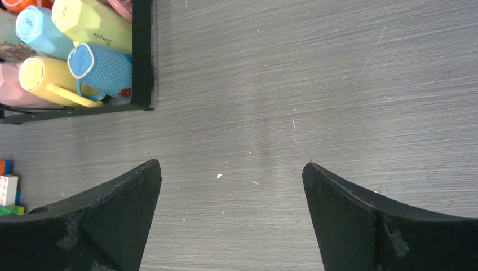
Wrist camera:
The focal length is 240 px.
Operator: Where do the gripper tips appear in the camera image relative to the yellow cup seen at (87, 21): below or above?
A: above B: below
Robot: B
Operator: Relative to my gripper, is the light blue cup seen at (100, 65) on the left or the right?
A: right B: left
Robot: B
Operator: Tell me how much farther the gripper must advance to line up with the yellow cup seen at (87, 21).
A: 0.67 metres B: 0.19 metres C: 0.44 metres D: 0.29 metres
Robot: D
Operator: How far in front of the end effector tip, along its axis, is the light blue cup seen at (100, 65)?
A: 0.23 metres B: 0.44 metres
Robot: A
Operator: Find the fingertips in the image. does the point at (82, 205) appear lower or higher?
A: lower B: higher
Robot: A
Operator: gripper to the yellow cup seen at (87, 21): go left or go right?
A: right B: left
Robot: B
